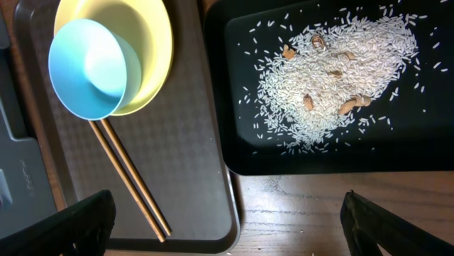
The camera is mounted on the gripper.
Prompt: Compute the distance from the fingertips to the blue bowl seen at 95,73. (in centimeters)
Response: 31.8cm from the fingertips.

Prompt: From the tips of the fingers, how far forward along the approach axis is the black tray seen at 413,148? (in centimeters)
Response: About 13.7cm.

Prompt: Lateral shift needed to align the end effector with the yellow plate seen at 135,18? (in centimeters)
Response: It comes to 11.9cm to the left.

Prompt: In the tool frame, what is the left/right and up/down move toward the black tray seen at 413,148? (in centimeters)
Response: Shift 19.7cm to the right and 4.9cm down.

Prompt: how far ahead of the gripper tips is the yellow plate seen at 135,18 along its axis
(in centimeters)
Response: The yellow plate seen at 135,18: 25.7cm.

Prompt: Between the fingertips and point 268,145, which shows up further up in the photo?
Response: Point 268,145 is further up in the photo.

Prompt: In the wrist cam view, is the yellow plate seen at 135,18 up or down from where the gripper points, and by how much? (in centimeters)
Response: Offset is 7.5cm up.

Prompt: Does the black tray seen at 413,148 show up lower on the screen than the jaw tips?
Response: No.

